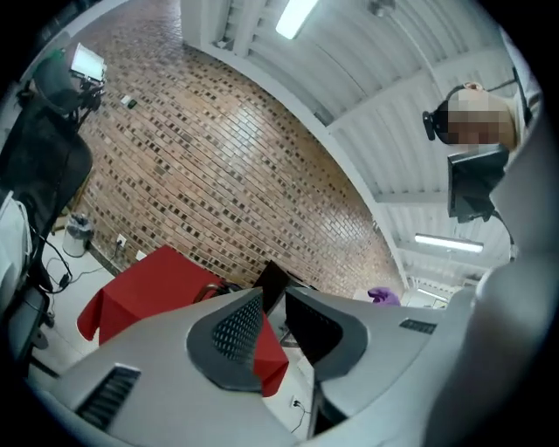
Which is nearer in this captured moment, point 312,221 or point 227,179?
point 227,179

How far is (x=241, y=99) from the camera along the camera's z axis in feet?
3.430

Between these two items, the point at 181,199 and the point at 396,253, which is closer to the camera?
the point at 181,199

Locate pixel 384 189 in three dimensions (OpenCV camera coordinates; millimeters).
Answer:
(1917, -513, 1893)

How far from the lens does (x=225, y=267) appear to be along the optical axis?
44.39 inches

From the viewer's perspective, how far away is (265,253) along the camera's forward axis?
127.0cm

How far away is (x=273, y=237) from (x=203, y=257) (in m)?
0.674

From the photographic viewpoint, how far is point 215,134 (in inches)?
39.43

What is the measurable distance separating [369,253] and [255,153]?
2408mm

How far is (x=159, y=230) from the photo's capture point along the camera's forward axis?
89.0 cm

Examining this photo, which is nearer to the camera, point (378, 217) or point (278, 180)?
point (278, 180)

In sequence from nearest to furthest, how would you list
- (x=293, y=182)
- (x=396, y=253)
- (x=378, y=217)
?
(x=293, y=182) < (x=378, y=217) < (x=396, y=253)

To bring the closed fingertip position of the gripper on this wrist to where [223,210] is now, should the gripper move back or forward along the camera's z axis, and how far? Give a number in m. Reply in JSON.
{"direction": "forward", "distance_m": 0.980}

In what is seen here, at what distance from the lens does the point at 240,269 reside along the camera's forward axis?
3.882 ft

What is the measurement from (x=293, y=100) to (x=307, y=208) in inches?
51.93

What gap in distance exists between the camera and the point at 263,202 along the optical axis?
122.3 cm

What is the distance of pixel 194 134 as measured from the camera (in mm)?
932

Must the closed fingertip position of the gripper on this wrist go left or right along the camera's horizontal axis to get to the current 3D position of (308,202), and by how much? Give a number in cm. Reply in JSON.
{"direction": "right", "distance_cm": 35.9}

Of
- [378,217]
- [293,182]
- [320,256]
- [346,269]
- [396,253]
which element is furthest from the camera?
[396,253]

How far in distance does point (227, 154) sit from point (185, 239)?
828 mm

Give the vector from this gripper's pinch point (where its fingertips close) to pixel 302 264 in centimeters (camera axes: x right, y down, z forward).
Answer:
(30.6, 47.9, 134.5)

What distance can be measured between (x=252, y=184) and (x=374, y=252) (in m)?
2.475

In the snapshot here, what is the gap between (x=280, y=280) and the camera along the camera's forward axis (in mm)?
967

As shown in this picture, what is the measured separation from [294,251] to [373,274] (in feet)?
6.925

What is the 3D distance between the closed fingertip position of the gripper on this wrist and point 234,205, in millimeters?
1092

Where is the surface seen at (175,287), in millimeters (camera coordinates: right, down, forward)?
(-458, 315, 475)

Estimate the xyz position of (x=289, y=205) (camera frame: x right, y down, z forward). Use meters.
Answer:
(0.144, -0.138, 1.331)
